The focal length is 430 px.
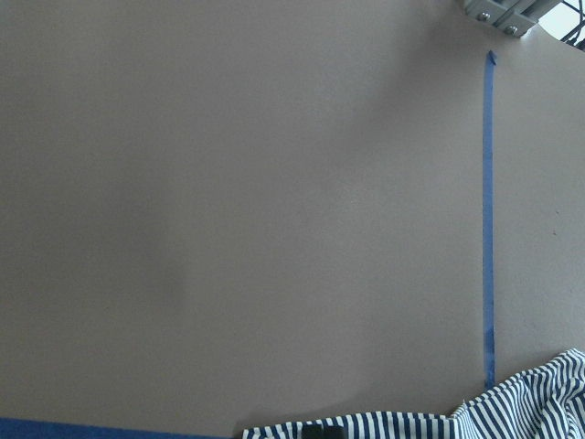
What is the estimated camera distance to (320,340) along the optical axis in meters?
0.272

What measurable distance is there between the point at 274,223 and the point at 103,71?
0.145 metres

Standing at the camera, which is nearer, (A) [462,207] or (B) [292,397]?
(B) [292,397]

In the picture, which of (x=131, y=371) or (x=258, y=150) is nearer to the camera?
(x=131, y=371)

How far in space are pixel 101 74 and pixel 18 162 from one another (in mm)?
74

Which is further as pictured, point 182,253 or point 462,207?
point 462,207

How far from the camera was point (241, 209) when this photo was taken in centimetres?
27.7

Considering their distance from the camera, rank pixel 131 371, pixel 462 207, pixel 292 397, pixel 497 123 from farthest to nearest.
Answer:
pixel 497 123
pixel 462 207
pixel 292 397
pixel 131 371

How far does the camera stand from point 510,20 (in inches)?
15.37

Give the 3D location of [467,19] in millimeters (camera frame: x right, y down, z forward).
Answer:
(162, -188, 395)

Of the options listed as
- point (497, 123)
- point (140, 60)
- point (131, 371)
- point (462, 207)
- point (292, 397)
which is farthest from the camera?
point (497, 123)

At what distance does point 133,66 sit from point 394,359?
259mm

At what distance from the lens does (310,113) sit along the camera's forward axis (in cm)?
31.3

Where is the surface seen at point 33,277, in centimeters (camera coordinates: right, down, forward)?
(-14.0, 3.0, 22.8)

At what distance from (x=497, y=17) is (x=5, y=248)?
0.429m

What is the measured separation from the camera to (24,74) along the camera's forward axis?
25.2cm

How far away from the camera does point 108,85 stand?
26.7 cm

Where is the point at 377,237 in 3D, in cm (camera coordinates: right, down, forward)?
(6.1, 1.1, 30.6)

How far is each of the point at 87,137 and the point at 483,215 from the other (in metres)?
0.296

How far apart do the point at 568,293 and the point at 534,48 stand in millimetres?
240

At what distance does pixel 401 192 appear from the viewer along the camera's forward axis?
0.324 meters

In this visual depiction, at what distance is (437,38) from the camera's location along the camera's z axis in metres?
0.375

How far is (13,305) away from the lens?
0.222m
